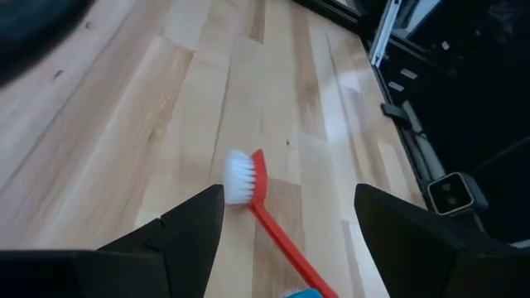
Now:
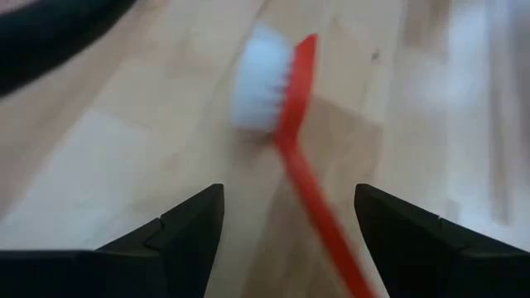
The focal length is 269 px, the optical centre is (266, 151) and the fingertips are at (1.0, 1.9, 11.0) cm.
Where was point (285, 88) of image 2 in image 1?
[253, 181]
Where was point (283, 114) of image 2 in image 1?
[255, 194]
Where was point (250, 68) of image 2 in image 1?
[231, 173]
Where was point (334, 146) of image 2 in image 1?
[278, 203]
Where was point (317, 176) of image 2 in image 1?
[273, 221]
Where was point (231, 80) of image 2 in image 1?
[214, 173]
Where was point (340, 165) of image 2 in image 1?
[284, 212]
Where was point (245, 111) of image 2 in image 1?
[232, 195]
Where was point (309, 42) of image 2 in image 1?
[259, 154]
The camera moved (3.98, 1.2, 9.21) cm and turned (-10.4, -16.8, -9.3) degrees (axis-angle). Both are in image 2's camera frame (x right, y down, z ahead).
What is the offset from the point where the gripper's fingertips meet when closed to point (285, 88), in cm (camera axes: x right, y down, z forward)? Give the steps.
Same point in image 1: (253, 181)
Lens distortion: small
With the camera's turn undone = (253, 181) rotated by (10.4, 16.8, 9.3) degrees = (332, 136)
Parallax in y = 136 - 88 = 48 px
Pixels from centre = 136 - 151 = -15 px
Depth = (focal length · move down - pixels from centre · move ahead) / parallax = (269 · 1.2 - (-15) · 9.21) / 48 = (322.8 - (-138.15)) / 48 = 460.95 / 48 = 9.6 cm
Right of the camera = (x - centre x) · depth / focal length = (285 - 266) · 9.6 / 269 = 0.7 cm
Down from the camera = (y - centre y) · depth / focal length = (88 - 151) · 9.6 / 269 = -2.2 cm
Offset = (right, down, depth) - fingertips = (0.7, -2.2, 9.6) - (1.0, 1.9, 11.0) = (-0.3, -4.1, -1.4) cm
If I closed now, would that point be between the fingertips? no
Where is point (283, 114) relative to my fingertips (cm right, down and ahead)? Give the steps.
Same point in image 1: (255, 194)
Lens distortion: small
With the camera's turn undone = (255, 194) rotated by (10.4, 16.8, 9.3) degrees = (332, 149)
Parallax in x = 332 - 283 = 49 px
Pixels from centre = 332 - 266 = 66 px
Depth = (focal length · move right - pixels from centre · move ahead) / parallax = (269 · 3.98 - 66 · 9.21) / 49 = (1070.62 - 607.86) / 49 = 462.76 / 49 = 9.4 cm
Right of the camera = (x - centre x) · depth / focal length = (283 - 266) · 9.4 / 269 = 0.6 cm
Down from the camera = (y - centre y) · depth / focal length = (114 - 151) · 9.4 / 269 = -1.3 cm
Offset = (right, down, depth) - fingertips = (0.6, -1.3, 9.4) - (1.0, 1.9, 11.0) = (-0.4, -3.2, -1.6) cm
If I closed now, would that point be between the fingertips? no
